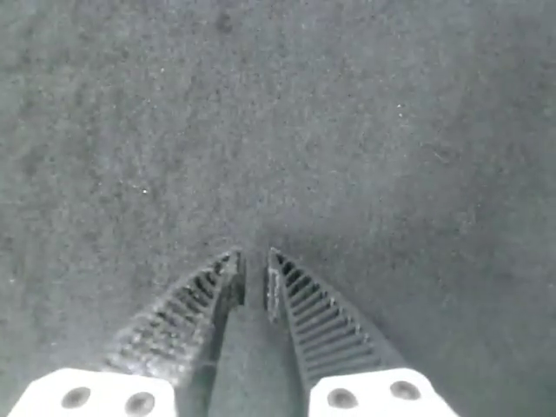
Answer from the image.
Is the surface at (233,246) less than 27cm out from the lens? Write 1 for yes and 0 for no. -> 1
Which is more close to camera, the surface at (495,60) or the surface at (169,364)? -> the surface at (169,364)
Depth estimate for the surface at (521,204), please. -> about 13.5cm
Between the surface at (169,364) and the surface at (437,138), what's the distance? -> about 11.1cm
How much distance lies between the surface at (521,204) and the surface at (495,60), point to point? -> about 5.2cm
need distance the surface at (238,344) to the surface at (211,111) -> about 8.2cm
